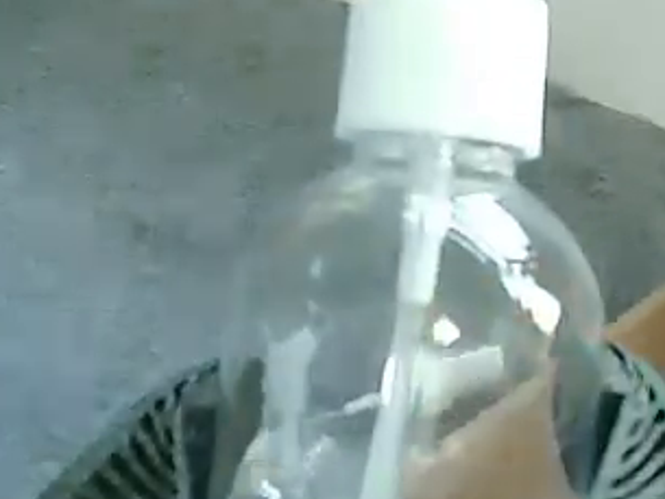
Camera distance of pixel <330, 40>?
=> 51.7 centimeters
Depth reading at pixel <16, 70>?
=> 49.5 centimeters
Let me know the depth of pixel <400, 25>.
=> 11.2 centimeters
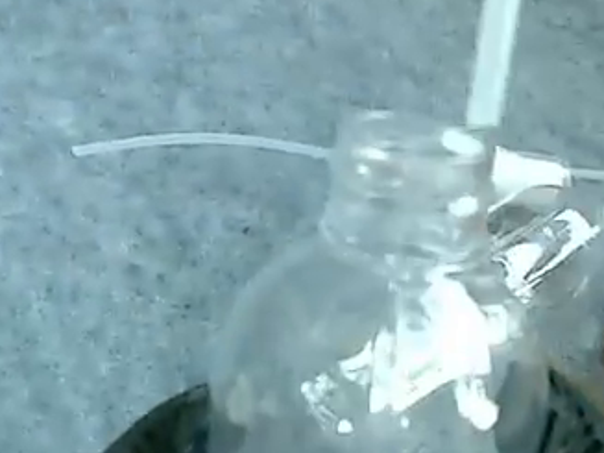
Camera distance of pixel <558, 12>?
=> 31.0 centimeters
Depth reading at pixel <96, 67>?
=> 26.9 centimeters
Let me know the depth of pixel <78, 143>.
=> 25.2 centimeters
